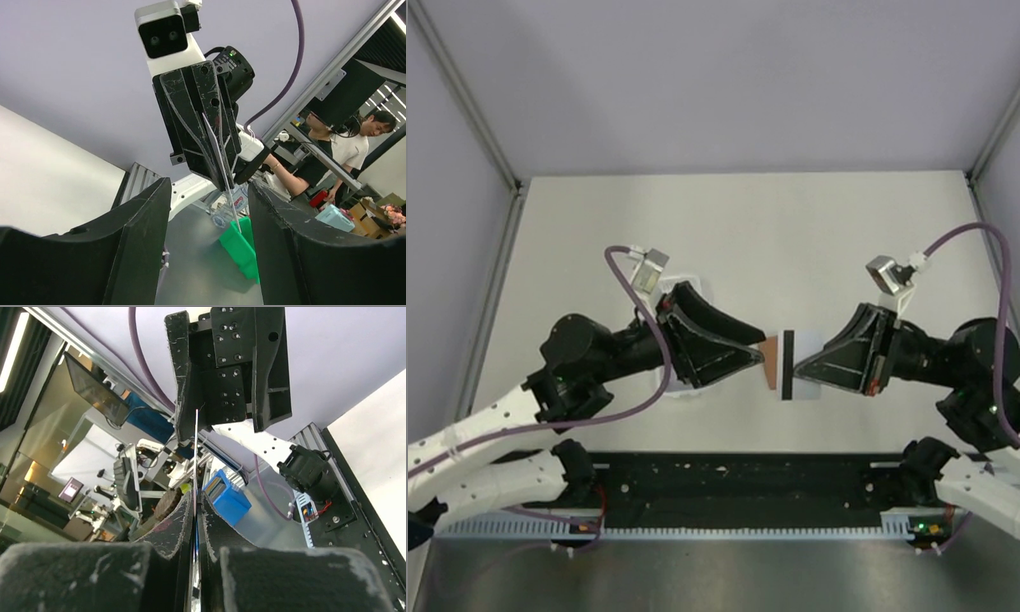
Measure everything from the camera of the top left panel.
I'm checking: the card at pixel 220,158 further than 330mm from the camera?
No.
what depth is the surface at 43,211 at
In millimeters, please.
506mm.
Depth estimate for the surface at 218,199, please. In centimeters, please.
91.9cm.
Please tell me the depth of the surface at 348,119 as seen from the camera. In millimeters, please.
837mm.
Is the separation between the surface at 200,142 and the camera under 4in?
No.
